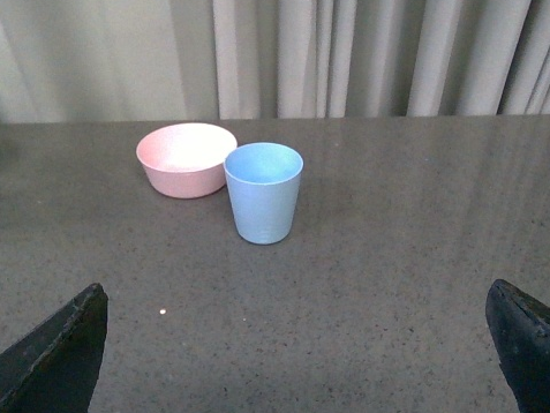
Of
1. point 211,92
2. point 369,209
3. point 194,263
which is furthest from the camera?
point 211,92

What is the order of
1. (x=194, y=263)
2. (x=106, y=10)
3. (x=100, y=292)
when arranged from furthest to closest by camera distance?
(x=106, y=10) > (x=194, y=263) > (x=100, y=292)

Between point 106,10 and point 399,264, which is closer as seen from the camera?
point 399,264

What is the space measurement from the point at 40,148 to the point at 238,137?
27.9 cm

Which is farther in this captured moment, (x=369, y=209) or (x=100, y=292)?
(x=369, y=209)

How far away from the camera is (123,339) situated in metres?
0.37

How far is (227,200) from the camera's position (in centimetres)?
53.4

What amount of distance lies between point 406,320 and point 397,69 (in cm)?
44.8

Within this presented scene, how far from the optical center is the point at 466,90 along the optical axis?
2.350ft

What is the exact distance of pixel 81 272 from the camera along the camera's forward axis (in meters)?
0.43

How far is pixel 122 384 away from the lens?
1.111 ft

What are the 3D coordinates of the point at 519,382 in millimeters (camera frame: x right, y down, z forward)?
(48, 34, 92)

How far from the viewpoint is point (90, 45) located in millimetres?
649

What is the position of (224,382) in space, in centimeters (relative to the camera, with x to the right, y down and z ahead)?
(-3.8, 13.0, 34.2)

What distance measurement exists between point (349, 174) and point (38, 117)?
487mm

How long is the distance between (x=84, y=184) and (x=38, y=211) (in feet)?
0.22

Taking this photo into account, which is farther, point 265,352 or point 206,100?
point 206,100

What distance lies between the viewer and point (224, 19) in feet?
2.00

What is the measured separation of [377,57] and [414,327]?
17.00 inches

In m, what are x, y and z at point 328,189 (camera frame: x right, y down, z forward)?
(0.063, -0.020, 0.556)

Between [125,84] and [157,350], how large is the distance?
0.46 meters

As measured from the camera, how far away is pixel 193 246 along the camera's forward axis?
0.47 metres

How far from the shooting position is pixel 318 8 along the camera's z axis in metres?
0.60
